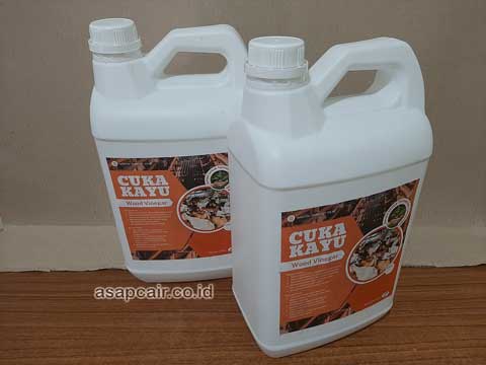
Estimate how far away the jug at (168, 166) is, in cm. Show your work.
Edge pixels: (173, 29), (173, 282)
Actual span ~ 32.9 cm
Span in pixels = 282 - 29 = 253 px
Focal length ~ 380 px
Distance = focal length * actual span / span in pixels = 380 * 32.9 / 253 = 49.4 cm
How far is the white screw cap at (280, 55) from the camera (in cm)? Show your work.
Edge pixels: (245, 63), (307, 63)
Actual span ~ 5.1 cm
Span in pixels = 307 - 245 = 62 px
Distance = focal length * actual span / span in pixels = 380 * 5.1 / 62 = 31.3 cm
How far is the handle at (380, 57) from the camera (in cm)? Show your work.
Edge pixels: (309, 69), (423, 78)
Actual span ~ 10.8 cm
Span in pixels = sqrt((423 - 309)**2 + (78 - 69)**2) = 114 px
Distance = focal length * actual span / span in pixels = 380 * 10.8 / 114 = 36.0 cm
